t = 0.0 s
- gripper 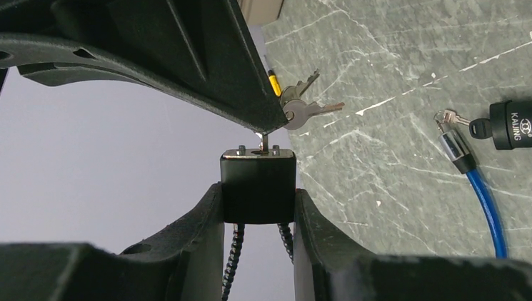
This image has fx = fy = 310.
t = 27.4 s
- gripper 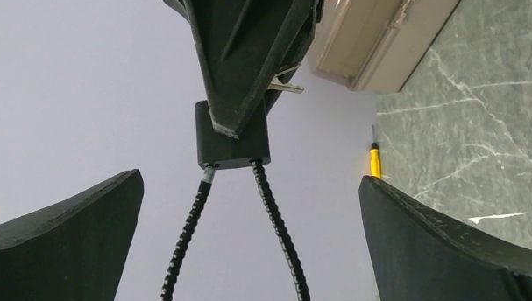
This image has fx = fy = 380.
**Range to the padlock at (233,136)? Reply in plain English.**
It's about 171 millimetres away.

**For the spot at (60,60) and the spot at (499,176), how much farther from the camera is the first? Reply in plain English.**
It's 199 millimetres deeper.

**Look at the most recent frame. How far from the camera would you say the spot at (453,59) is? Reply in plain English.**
Close to 686 millimetres.

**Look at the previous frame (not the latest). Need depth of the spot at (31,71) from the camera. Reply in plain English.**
It's 144 millimetres away.

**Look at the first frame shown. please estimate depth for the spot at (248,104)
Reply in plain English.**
Roughly 131 millimetres.

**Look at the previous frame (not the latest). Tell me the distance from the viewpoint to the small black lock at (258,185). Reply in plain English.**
Looks like 134 millimetres.

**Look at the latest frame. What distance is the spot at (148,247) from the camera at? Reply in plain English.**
I'd estimate 719 millimetres.

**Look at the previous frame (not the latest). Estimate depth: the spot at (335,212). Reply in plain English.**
About 717 millimetres.

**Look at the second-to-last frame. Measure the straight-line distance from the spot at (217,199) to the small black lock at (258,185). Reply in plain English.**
Close to 20 millimetres.

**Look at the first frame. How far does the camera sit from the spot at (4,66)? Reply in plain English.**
The camera is 133 millimetres from the spot at (4,66).

